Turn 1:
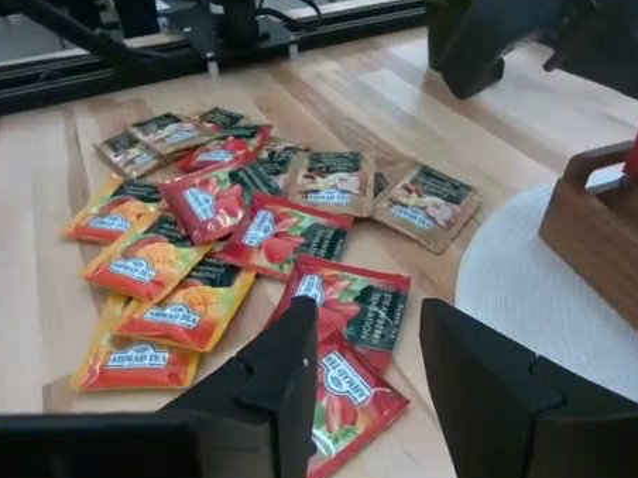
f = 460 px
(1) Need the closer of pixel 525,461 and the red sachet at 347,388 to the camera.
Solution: Pixel 525,461 is nearer the lens.
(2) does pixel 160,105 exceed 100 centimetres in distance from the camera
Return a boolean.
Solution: False
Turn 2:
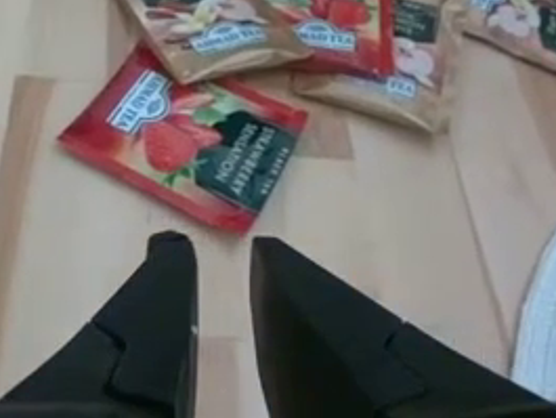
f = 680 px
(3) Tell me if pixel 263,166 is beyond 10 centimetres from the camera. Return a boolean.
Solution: True
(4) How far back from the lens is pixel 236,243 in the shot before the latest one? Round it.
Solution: Pixel 236,243 in the shot before the latest one sits about 31 centimetres away.
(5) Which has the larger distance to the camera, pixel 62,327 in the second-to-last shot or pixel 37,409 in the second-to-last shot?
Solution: The farther one is pixel 62,327 in the second-to-last shot.
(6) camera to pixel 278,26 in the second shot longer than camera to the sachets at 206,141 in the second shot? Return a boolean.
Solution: True
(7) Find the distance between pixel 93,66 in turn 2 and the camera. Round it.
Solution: Estimated at 26 centimetres.
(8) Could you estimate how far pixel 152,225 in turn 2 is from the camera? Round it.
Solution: It's about 23 centimetres away.
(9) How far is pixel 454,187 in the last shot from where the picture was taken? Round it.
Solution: Maybe 28 centimetres.
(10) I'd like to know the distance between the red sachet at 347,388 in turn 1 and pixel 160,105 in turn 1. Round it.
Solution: Just about 39 centimetres.
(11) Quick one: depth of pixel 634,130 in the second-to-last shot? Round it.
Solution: Pixel 634,130 in the second-to-last shot sits about 42 centimetres away.
